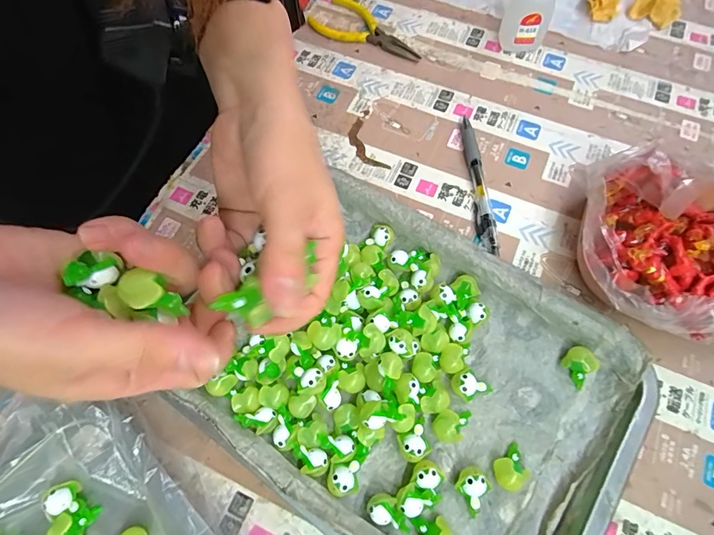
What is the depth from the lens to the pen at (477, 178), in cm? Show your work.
Opposite edges: (468, 119), (488, 252)
Real span parallel to the image plane ≈ 11.7 cm
Span in pixels = √((488 - 468)² + (252 - 119)²) = 134 px
Focal length ≈ 410 px
Depth = focal length · real span / span in pixels = 410 · 11.7 / 134 = 35.8 cm
